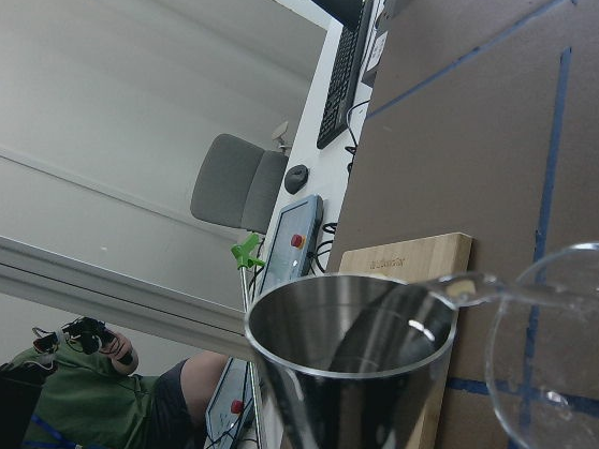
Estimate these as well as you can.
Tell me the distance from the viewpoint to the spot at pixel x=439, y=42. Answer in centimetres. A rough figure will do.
It's roughly 70 centimetres from the lens.
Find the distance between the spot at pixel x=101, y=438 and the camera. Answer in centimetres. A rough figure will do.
That's 152 centimetres.
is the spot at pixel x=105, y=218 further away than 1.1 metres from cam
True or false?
True.
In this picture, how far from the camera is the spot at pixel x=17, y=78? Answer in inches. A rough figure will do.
Maybe 96 inches.
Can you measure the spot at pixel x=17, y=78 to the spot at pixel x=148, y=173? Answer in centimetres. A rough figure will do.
About 75 centimetres.
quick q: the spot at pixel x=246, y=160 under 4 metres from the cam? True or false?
True.
